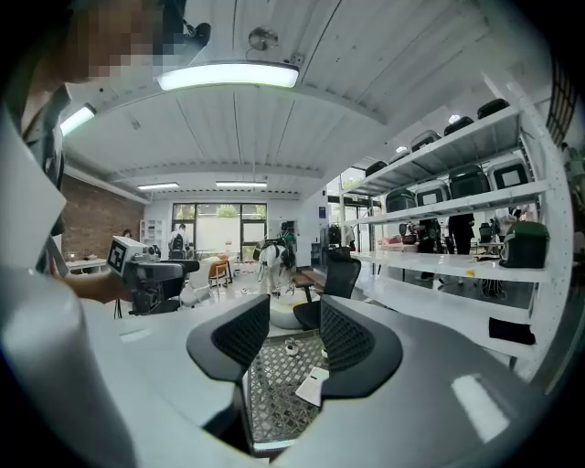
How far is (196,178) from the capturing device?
3.34 metres

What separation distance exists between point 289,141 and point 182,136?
1.81 metres

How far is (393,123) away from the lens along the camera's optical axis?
129.7 cm

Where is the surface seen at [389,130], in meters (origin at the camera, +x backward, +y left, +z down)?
(-1.399, -1.328, -1.342)

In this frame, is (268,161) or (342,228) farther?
(268,161)

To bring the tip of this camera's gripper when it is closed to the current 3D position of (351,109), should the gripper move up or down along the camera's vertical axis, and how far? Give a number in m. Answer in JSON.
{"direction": "up", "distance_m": 1.453}

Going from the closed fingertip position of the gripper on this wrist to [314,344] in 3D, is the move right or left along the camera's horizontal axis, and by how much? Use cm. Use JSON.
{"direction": "right", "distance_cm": 13.7}

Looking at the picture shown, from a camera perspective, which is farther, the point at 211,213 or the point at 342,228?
the point at 211,213

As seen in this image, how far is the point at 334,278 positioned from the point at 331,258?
263mm

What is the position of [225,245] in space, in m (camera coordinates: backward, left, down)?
(-4.263, 2.229, 0.567)

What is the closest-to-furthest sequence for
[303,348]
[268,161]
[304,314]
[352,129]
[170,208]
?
1. [303,348]
2. [304,314]
3. [352,129]
4. [268,161]
5. [170,208]

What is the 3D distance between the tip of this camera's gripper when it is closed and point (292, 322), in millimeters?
1953

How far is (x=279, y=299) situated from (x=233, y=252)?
10.050 feet

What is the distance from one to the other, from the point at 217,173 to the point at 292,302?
117.96 inches

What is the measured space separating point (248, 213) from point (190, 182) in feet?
7.40

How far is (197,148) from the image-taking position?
2.01 meters

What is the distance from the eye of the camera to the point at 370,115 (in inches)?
52.02

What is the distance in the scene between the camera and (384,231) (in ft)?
22.10

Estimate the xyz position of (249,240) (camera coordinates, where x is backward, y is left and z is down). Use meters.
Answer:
(-4.966, 1.622, 0.466)

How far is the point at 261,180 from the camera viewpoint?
3846mm

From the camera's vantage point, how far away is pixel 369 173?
58.23 inches

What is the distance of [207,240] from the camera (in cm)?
453.7

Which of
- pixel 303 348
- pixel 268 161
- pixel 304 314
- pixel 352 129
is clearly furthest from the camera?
pixel 268 161

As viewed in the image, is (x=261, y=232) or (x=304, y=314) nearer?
(x=304, y=314)

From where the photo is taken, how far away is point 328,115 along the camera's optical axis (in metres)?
1.56

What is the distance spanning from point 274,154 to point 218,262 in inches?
102.23

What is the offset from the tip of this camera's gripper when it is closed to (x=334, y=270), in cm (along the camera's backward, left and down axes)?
(-151.3, -52.1, 46.5)
